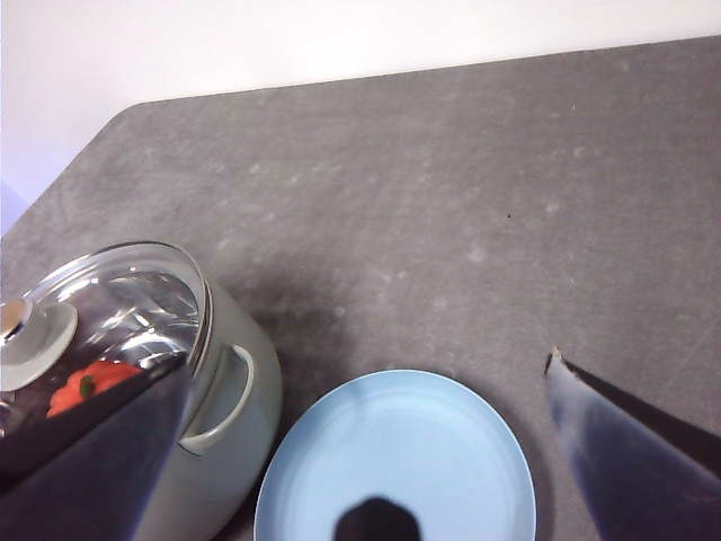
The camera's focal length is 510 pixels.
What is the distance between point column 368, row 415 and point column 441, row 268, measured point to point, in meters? 0.161 m
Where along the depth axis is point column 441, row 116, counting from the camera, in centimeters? 65.0 cm
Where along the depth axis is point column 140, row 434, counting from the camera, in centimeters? 8.6 cm
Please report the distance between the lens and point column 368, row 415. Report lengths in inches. 16.4 in
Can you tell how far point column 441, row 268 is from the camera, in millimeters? 496 mm
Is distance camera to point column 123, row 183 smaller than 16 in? no
